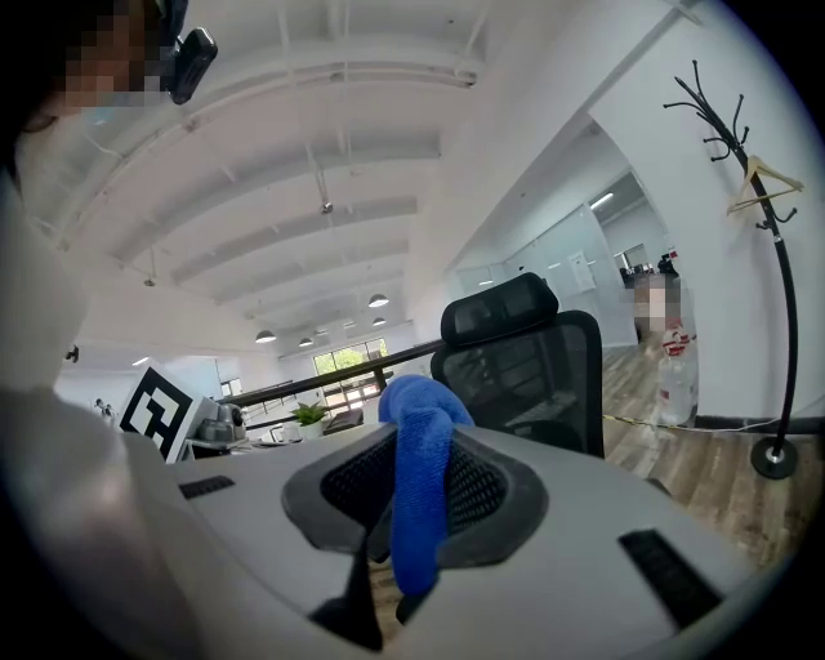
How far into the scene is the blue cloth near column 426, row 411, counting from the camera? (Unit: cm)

8.9 cm.

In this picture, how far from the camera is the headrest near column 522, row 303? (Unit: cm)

52.5 cm.

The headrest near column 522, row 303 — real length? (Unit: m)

0.344 m.

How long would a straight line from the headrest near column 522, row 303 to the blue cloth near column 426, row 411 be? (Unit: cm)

53.9 cm.

